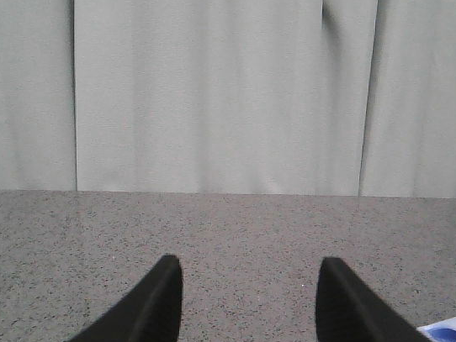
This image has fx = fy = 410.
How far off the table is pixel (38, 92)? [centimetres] Approximately 14.3 cm.
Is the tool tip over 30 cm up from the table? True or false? False.
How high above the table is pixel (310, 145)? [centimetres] Approximately 8.2 cm.
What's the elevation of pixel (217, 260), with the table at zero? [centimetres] Approximately 0.0 cm.
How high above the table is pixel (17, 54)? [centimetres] Approximately 19.1 cm.
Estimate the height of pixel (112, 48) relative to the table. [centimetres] Approximately 20.8 cm.
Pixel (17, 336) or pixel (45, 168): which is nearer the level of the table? Pixel (17, 336).
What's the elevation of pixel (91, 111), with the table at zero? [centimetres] Approximately 12.1 cm.
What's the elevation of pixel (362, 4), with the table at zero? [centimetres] Approximately 28.9 cm.
